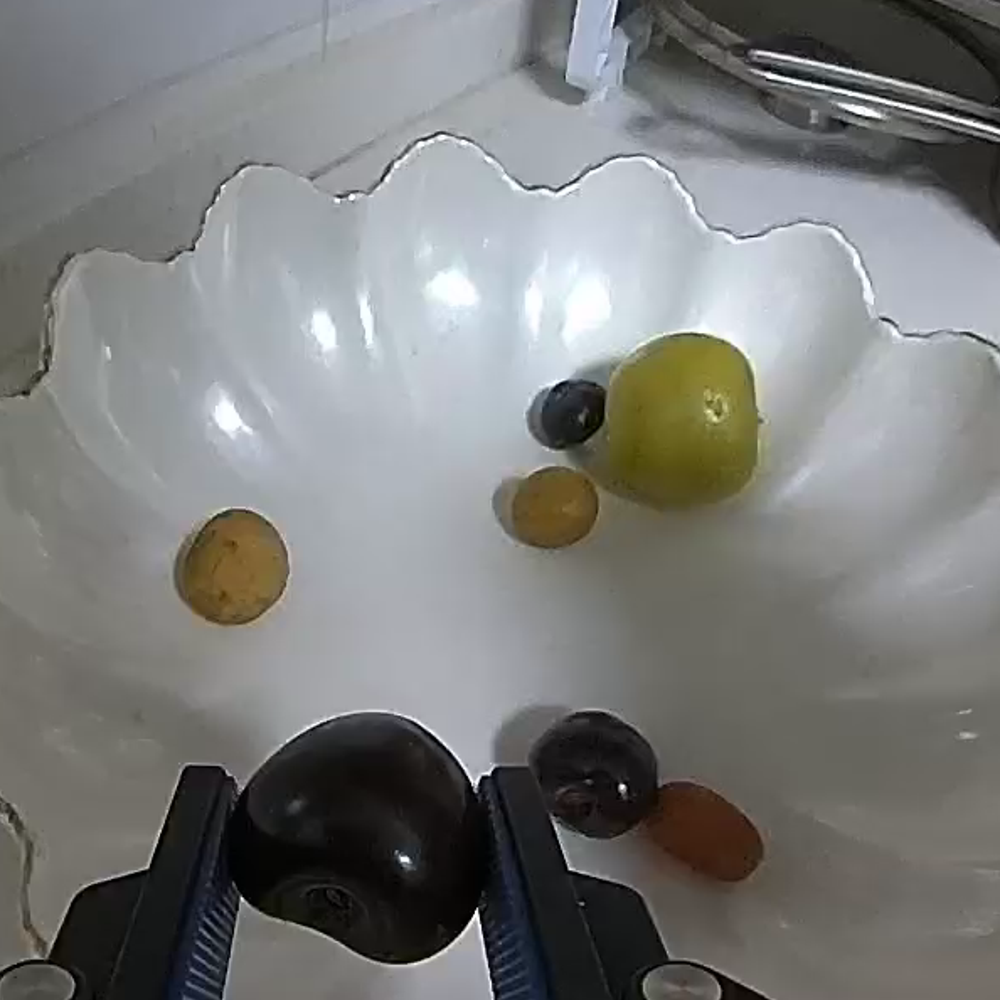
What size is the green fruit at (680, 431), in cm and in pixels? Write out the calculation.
Actual size ≈ 4.9 cm
Endpoints: (664, 508), (702, 333)
Size in the image = √((702 − 664)² + (508 − 333)²) = 179 px
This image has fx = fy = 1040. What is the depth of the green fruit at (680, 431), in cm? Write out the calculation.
Depth = focal length × actual size / size in the image = 1040 × 4.9 / 179 = 28.5 cm
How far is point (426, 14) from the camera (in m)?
0.427
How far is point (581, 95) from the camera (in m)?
0.478
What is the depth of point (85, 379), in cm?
24.8
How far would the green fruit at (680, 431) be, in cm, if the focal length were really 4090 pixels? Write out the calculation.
Depth = focal length × actual size / size in the image = 4090 × 4.9 / 179 = 112.0 cm
